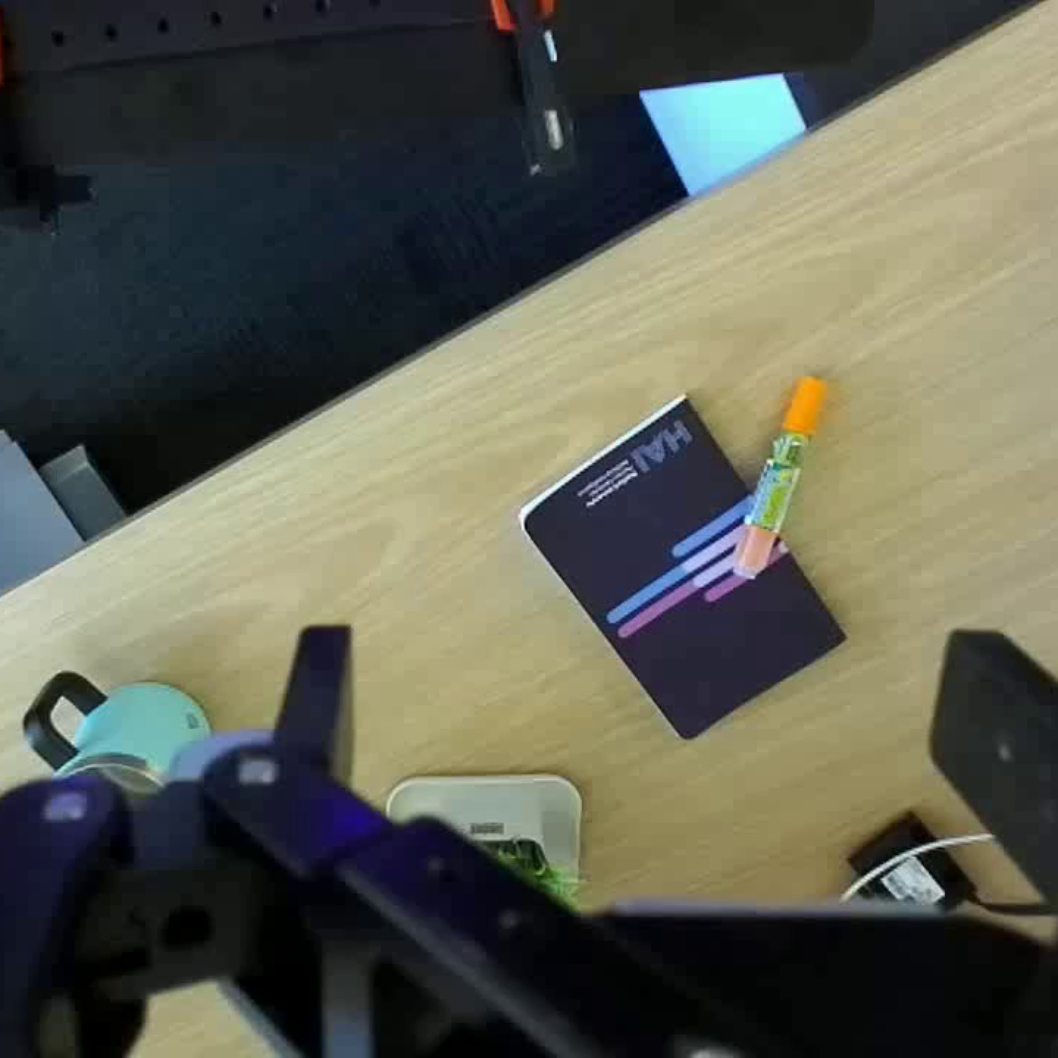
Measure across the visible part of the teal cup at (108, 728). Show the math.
True span ≈ 9.9 cm
Opposite edges: (30, 706), (180, 749)
Apparent span = √((180 - 30)² + (749 - 706)²) = 156 px
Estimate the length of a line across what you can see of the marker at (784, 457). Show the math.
True span ≈ 13.5 cm
Opposite edges: (745, 576), (812, 377)
Apparent span = √((812 - 745)² + (576 - 377)²) = 210 px
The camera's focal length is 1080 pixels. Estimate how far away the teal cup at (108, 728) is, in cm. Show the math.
Distance from the camera = focal length × true span / apparent span = 1080 × 9.9 / 156 = 68.5 cm
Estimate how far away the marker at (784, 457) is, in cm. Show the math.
Distance from the camera = focal length × true span / apparent span = 1080 × 13.5 / 210 = 69.4 cm
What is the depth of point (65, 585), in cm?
72.1
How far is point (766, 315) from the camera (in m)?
0.677
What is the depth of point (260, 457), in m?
0.697
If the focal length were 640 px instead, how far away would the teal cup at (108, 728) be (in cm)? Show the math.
Distance from the camera = focal length × true span / apparent span = 640 × 9.9 / 156 = 40.6 cm
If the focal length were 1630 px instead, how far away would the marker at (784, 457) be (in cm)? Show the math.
Distance from the camera = focal length × true span / apparent span = 1630 × 13.5 / 210 = 104.8 cm
